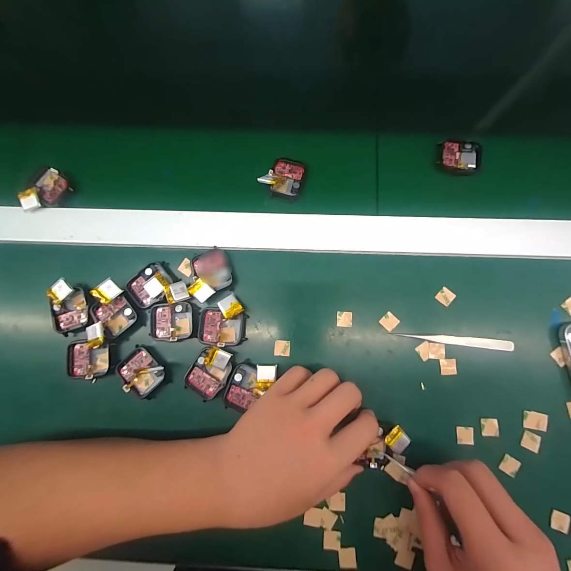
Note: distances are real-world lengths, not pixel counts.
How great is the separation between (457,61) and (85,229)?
1.088 m

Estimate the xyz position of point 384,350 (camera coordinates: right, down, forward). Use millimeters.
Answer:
(98, 64, 277)

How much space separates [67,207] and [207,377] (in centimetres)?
25.5

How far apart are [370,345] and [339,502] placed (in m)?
0.148

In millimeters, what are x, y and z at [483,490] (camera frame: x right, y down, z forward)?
(138, 143, 193)

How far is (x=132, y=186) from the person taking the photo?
0.427 m

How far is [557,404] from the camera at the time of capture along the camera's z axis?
267mm

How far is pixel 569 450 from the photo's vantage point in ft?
0.862

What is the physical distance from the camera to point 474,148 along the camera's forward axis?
305mm

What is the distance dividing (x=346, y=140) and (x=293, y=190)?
3.050ft

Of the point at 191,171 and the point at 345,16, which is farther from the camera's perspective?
the point at 345,16

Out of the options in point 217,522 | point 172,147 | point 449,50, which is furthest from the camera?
point 449,50

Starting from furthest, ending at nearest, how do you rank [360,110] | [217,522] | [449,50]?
1. [360,110]
2. [449,50]
3. [217,522]

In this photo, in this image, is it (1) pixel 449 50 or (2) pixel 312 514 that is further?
(1) pixel 449 50

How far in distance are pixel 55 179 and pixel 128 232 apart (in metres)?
0.109

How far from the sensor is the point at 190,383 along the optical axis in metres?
0.270

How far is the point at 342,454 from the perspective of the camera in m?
0.201

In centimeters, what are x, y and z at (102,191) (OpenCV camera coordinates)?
(-24.7, -12.7, 37.4)

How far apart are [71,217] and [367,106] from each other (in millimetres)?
1060

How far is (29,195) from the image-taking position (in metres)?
0.296

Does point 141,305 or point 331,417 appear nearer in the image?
point 331,417

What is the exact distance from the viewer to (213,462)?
0.706ft

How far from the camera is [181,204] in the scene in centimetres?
52.4
